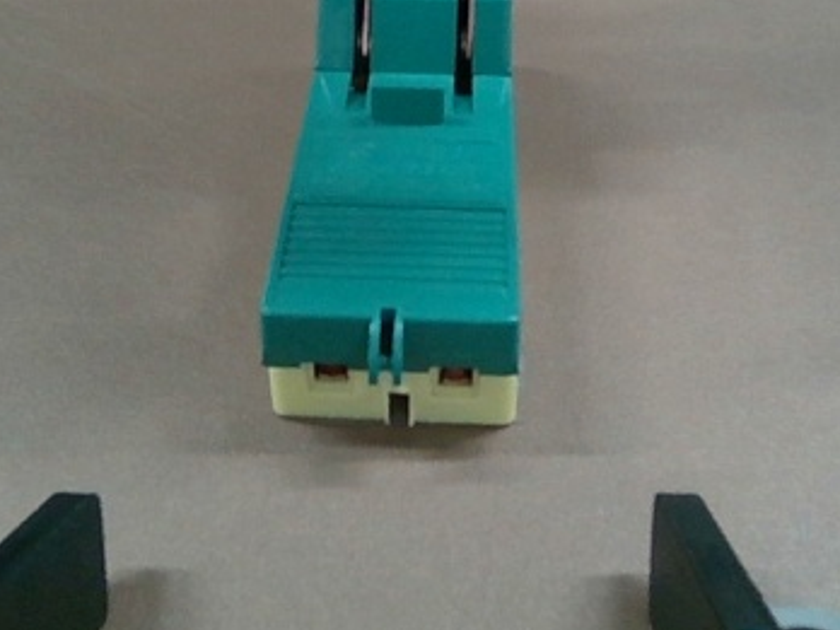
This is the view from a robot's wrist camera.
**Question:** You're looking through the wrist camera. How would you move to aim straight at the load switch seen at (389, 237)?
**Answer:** Translate 0.3 centimeters to the right and 5.4 centimeters up.

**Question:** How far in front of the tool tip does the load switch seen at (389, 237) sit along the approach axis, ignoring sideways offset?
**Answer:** 0.5 centimeters from the fingertips.

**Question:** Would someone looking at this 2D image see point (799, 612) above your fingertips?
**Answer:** No.

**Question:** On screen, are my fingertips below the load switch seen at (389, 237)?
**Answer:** Yes.

